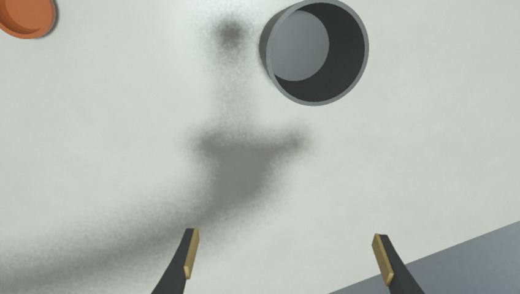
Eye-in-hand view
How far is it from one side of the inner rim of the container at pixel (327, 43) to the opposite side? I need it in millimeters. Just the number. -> 76
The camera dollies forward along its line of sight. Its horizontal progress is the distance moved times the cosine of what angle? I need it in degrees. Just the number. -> 68
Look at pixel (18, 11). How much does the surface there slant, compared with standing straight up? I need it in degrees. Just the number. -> 90
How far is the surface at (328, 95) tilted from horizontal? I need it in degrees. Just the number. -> 89
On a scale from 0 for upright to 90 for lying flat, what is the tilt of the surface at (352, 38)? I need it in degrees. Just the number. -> 1
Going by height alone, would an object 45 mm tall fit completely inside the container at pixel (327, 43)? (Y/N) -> Y
